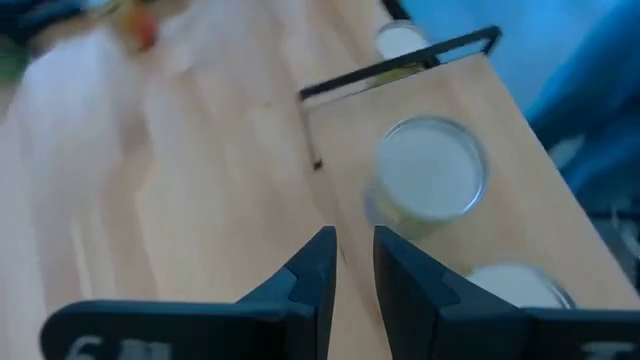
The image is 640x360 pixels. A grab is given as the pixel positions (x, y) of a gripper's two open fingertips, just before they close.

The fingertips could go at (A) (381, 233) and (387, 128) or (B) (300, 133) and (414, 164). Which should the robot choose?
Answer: A

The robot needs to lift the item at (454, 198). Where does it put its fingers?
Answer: [[368, 144], [475, 219]]

